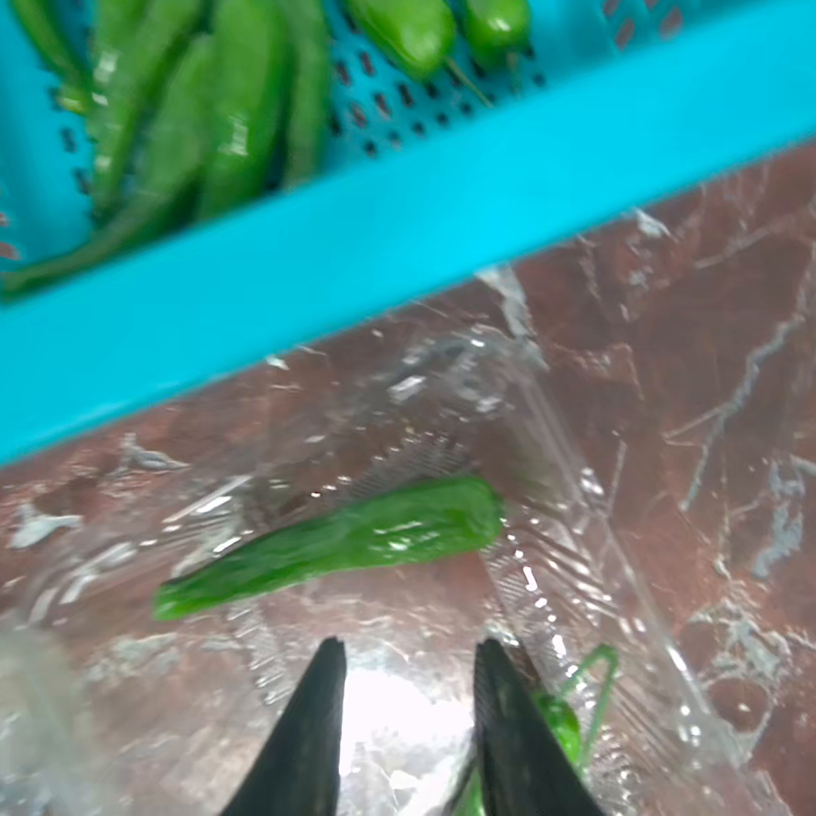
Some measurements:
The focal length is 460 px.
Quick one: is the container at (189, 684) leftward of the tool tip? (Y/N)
Y.

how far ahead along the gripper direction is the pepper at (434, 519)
47 mm.

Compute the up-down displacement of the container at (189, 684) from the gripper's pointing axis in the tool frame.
Down 63 mm.

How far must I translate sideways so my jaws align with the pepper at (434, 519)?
Right 7 mm.

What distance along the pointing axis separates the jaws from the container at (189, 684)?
37 mm.

